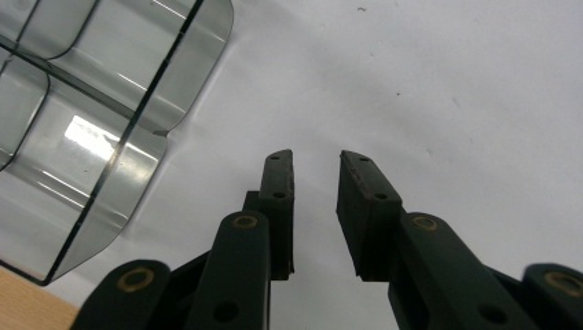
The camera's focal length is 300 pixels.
real distance point column 79, row 167 to point column 454, row 147 (meters): 0.182
point column 304, row 102 z-depth (meters): 0.142
range point column 363, row 96 to point column 169, row 167 (meters): 0.099
